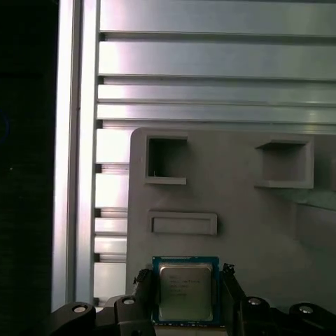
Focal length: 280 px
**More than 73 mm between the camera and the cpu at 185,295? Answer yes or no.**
yes

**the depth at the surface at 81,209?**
approx. 250 mm

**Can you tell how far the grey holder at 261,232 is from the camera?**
approx. 239 mm

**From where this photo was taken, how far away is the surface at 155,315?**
approx. 152 mm

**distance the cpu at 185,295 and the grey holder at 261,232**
approx. 115 mm

